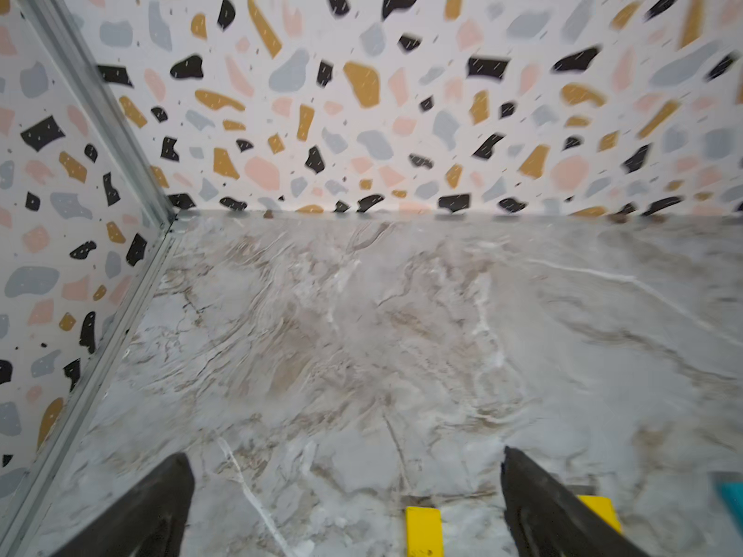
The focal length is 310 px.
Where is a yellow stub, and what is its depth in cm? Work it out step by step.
Position in the image: (423, 519)
Opposite edges: (407, 532), (442, 531)
Size in pixels = sqrt((442 - 407)^2 + (532 - 531)^2) = 35 px
True size ≈ 3.1 cm
Distance from the camera = focal length * true size / size in pixels = 310 * 3.1 / 35 = 27.5 cm
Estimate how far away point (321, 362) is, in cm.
38.4
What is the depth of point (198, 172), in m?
0.519
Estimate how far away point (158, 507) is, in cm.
7.8
